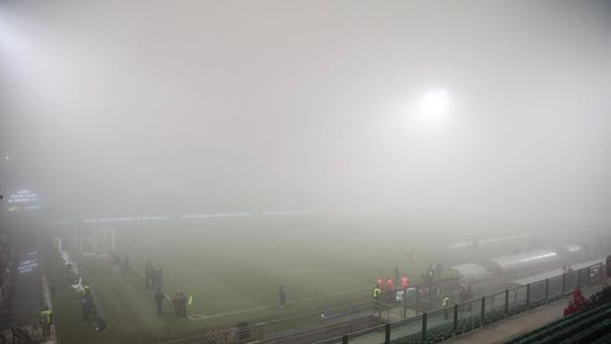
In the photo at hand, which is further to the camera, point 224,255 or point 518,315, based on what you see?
point 224,255

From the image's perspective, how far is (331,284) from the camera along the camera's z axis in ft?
80.1

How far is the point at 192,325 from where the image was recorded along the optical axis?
17.3 metres

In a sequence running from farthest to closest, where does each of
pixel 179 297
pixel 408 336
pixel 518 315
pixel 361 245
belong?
pixel 361 245 > pixel 179 297 > pixel 518 315 > pixel 408 336

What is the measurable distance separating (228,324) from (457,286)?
40.8 feet

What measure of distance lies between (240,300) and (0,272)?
51.0 ft

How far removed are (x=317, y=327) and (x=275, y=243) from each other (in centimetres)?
2406

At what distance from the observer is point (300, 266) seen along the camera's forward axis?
2956cm

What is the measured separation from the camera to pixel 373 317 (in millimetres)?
17344

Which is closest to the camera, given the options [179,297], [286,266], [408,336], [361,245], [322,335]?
[408,336]

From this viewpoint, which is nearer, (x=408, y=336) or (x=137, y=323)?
(x=408, y=336)

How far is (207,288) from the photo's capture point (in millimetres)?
23391

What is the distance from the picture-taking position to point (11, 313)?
19312 mm

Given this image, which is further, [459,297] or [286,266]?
[286,266]

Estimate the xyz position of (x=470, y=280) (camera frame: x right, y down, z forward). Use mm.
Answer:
(10364, 6806, 24125)

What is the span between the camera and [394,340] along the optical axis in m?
9.68

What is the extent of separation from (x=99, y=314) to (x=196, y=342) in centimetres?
544

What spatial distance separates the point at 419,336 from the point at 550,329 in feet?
10.1

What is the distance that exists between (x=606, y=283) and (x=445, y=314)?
26.8 feet

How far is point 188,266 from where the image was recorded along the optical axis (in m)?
29.2

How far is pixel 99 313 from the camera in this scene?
17484 millimetres

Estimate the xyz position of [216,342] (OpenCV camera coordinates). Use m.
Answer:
(-3.48, 6.66, 15.01)

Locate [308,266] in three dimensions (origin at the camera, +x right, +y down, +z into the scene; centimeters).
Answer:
(27, 728, 2956)
